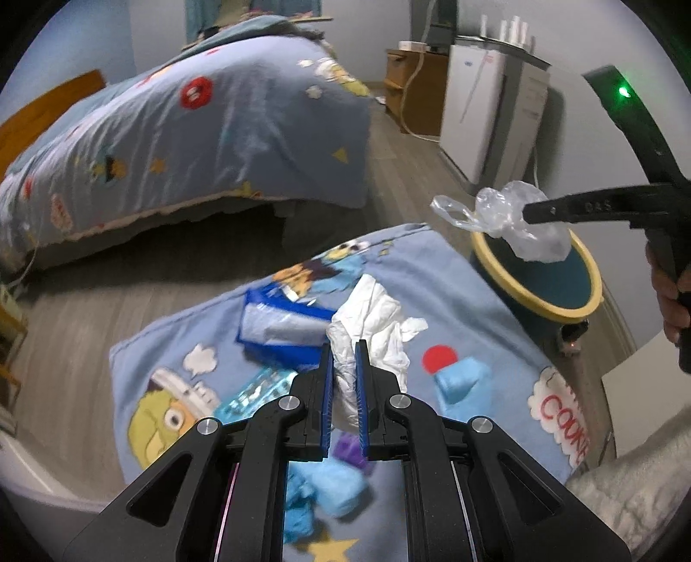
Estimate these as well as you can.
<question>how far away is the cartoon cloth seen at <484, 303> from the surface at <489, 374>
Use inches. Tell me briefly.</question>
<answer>~4.1 inches</answer>
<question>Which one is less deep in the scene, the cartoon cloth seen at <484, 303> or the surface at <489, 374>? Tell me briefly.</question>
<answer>The surface at <489, 374>.</answer>
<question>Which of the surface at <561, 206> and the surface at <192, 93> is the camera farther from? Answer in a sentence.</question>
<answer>The surface at <192, 93> is further away.</answer>
